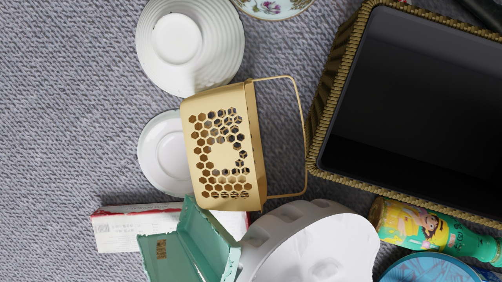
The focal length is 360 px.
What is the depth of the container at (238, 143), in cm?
52.9
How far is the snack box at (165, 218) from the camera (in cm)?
62.5
